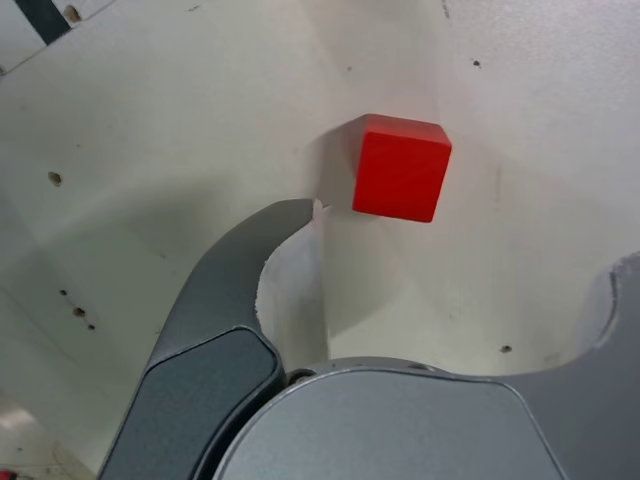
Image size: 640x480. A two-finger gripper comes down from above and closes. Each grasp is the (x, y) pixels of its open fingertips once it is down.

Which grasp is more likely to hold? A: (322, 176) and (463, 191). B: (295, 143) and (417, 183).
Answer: A

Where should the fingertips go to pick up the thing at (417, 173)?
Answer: [[339, 151], [456, 168]]

